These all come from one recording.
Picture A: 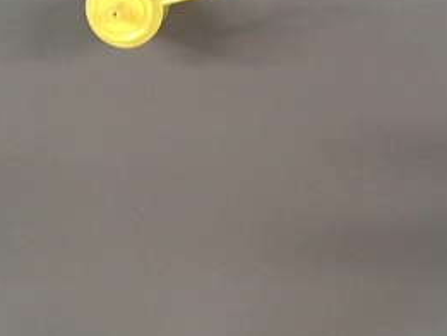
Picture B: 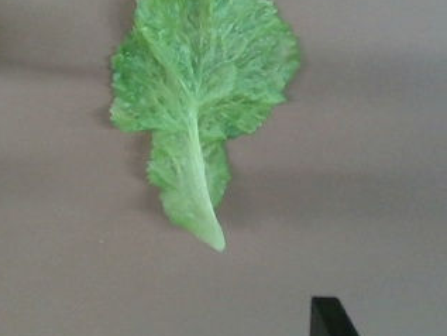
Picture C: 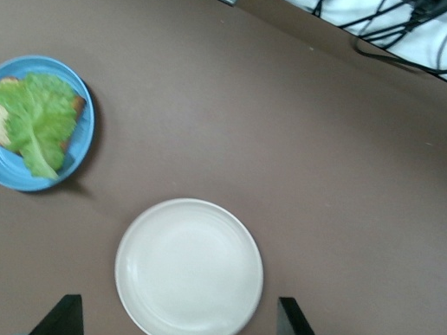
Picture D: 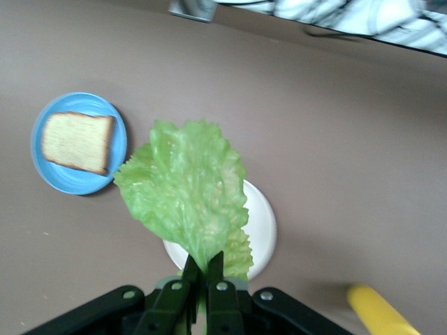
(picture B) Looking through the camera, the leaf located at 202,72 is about 0.334 m away.
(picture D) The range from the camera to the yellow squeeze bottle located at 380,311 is 0.374 m.
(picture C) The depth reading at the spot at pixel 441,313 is 0.440 m.
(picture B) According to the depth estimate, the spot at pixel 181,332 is 0.439 m from the camera.
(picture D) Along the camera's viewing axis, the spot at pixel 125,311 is 0.103 m out.
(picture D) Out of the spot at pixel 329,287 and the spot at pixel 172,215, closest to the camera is the spot at pixel 172,215.
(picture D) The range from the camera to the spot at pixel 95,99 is 0.512 m.
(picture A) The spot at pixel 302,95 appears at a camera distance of 0.571 m.
